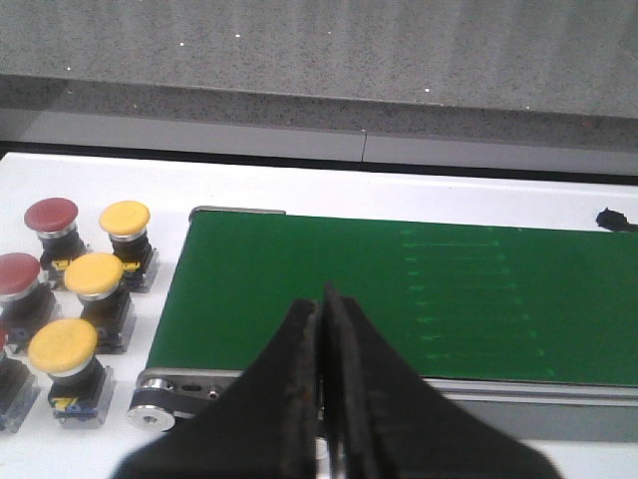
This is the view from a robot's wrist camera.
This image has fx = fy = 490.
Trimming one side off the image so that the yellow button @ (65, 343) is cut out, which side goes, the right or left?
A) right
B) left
B)
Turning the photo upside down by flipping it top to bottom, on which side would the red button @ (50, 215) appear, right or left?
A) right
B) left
B)
